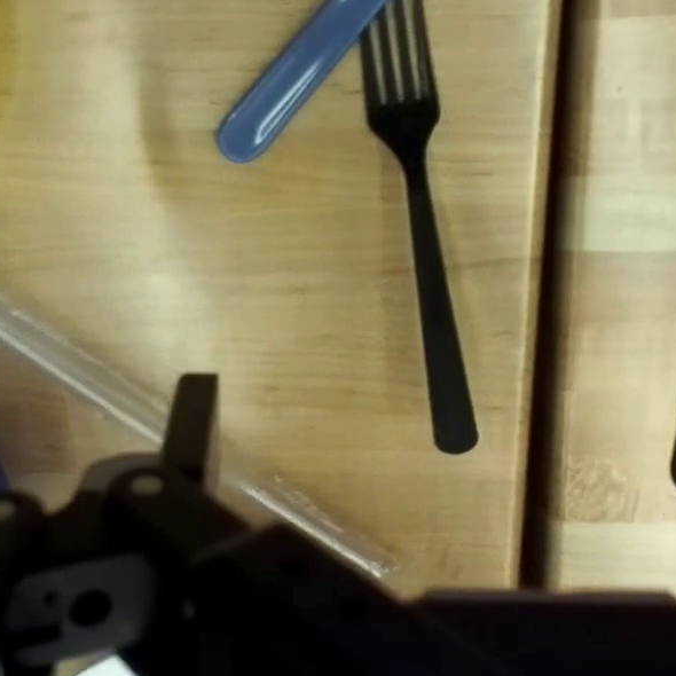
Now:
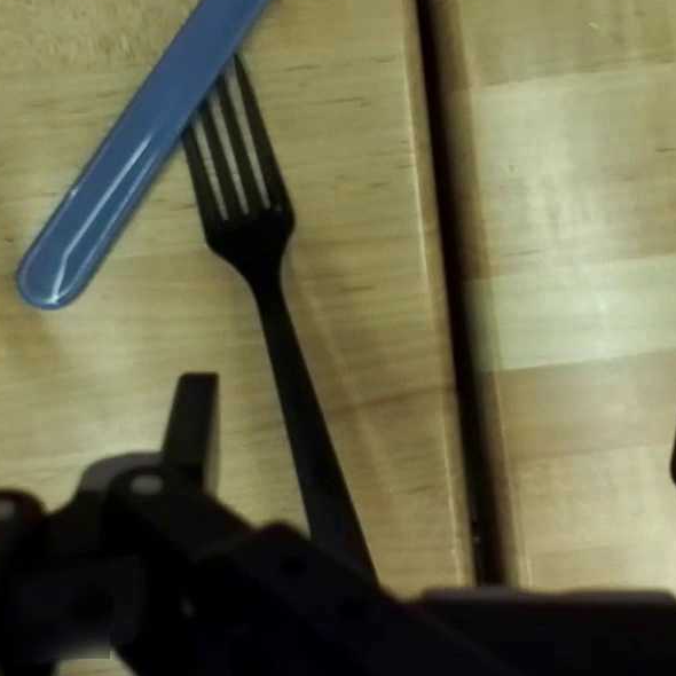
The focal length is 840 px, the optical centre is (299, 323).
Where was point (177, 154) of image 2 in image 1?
[353, 48]
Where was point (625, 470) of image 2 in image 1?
[664, 337]
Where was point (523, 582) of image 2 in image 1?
[566, 414]
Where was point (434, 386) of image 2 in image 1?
[525, 257]
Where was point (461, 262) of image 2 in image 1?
[564, 161]
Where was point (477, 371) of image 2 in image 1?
[560, 249]
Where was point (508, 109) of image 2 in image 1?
[626, 39]
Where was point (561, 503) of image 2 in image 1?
[609, 355]
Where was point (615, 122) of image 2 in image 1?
out of view
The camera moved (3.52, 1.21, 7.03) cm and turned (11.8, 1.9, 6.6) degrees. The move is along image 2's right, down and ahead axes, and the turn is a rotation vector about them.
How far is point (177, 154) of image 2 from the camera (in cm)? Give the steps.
In image 1: (353, 48)
Lens distortion: small
With the camera's turn undone = (353, 48) rotated by (-11.8, -1.9, -6.6) degrees = (302, 227)
Parallax in x = 302 - 177 = 125 px
Pixels from centre = 302 - 299 = 3 px
Depth = (focal length × move right - pixels from centre × move ahead) / parallax = (840 × 3.52 - 3 × 7.03) / 125 = (2956.8 - 21.09) / 125 = 2935.71 / 125 = 23.5 cm
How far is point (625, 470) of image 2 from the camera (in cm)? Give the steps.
In image 1: (664, 337)
Lens distortion: small
With the camera's turn undone = (664, 337) rotated by (-11.8, -1.9, -6.6) degrees = (647, 470)
Parallax in x = 647 - 625 = 22 px
Pixels from centre = 647 - 299 = 348 px
Depth = (focal length × move right - pixels from centre × move ahead) / parallax = (840 × 3.52 - 348 × 7.03) / 22 = (2956.8 - 2446.44) / 22 = 510.36 / 22 = 23.2 cm
